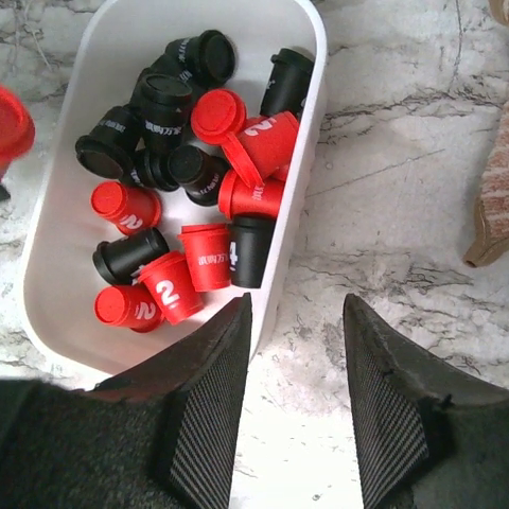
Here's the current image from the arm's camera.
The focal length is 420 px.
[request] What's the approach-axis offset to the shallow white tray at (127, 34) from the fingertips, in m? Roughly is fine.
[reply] 0.21 metres
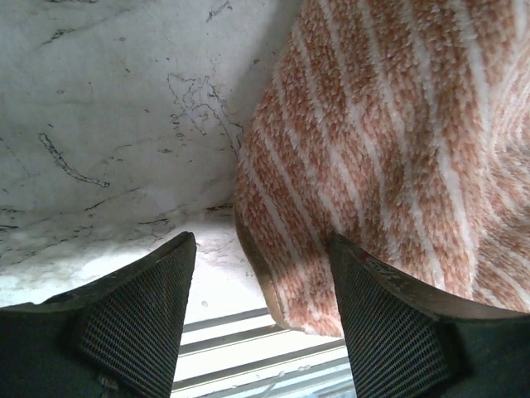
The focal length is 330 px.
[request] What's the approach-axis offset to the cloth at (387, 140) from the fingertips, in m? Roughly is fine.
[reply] 0.02 metres
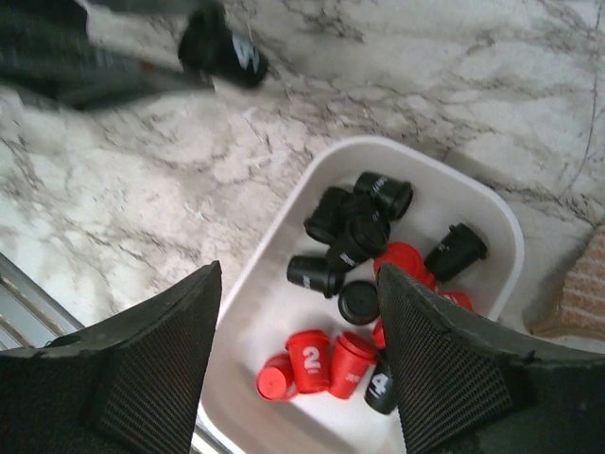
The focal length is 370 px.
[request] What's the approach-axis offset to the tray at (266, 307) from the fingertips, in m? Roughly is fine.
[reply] 0.07 metres
